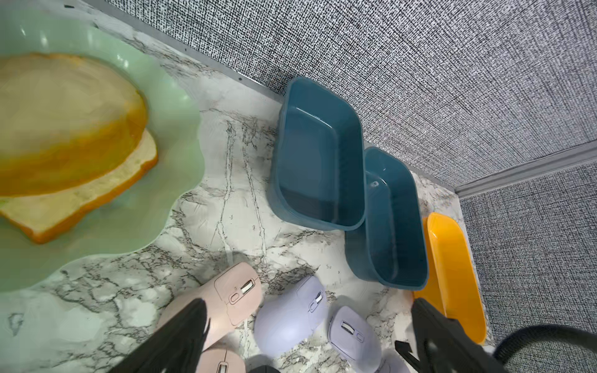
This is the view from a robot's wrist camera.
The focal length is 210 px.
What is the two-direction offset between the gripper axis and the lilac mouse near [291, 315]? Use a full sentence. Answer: Relative to where the gripper currently aims, the lilac mouse near [291, 315] lies 1.6 centimeters left and 15.6 centimeters down.
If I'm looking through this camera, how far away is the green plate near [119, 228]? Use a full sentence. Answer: The green plate appears at a camera distance of 19.7 centimeters.
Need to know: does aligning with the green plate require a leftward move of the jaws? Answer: Yep
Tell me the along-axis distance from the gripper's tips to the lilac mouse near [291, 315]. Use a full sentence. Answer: Along where the gripper points, the separation between its tips and the lilac mouse near [291, 315] is 10.1 centimeters.
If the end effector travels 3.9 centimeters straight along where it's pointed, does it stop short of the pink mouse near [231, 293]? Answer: Yep
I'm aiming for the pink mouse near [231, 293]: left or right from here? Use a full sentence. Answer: The pink mouse near [231, 293] lies to the gripper's left.
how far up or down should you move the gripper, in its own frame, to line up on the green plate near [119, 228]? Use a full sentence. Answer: In the gripper's frame, the vertical correction needed to align with the green plate near [119, 228] is 3.1 centimeters down.
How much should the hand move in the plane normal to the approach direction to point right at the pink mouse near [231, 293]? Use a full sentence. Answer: In the end effector's frame, pointing the fingers straight at the pink mouse near [231, 293] calls for a shift of 8.0 centimeters left and 10.8 centimeters down.
